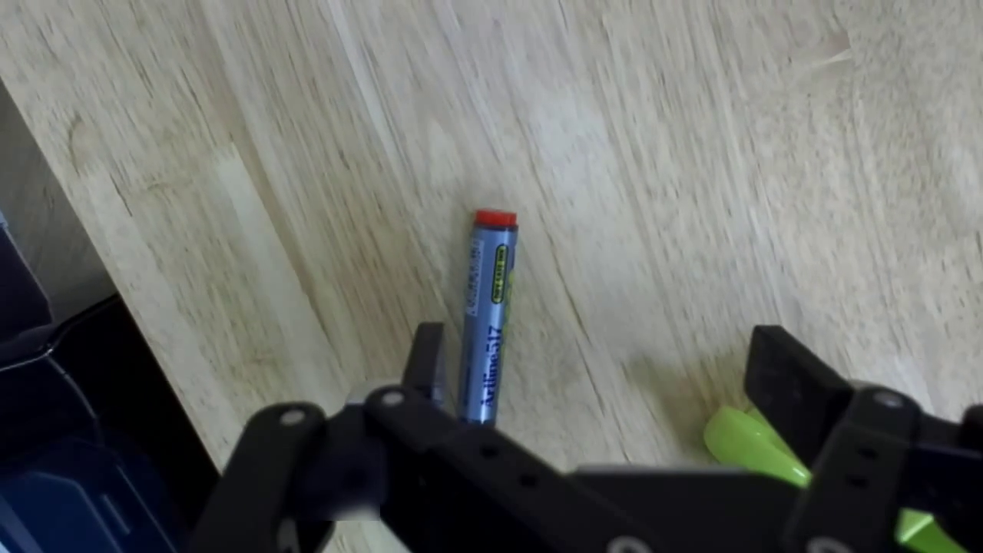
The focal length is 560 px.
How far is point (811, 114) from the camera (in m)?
0.244
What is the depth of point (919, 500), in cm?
11.5
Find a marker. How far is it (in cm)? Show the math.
Location: (487, 323)
Edges: (466, 314), (505, 319)
Size in pixels = √((505 − 466)² + (319 − 314)²) = 39 px
Physical size ≈ 1.7 cm
Depth = focal length × physical size / size in pixels = 560 × 1.7 / 39 = 24.4 cm
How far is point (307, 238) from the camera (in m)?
0.238
